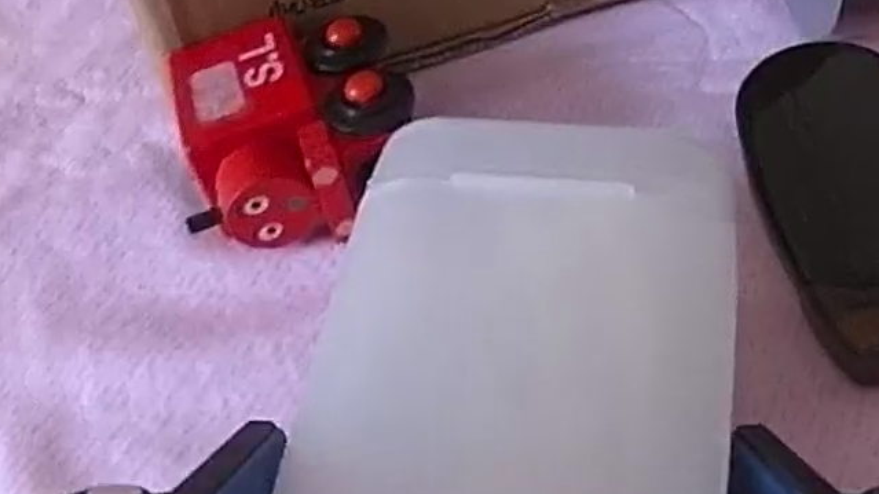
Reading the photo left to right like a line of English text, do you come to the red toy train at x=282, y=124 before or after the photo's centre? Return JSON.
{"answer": "before"}

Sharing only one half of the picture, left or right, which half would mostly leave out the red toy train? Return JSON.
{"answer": "right"}

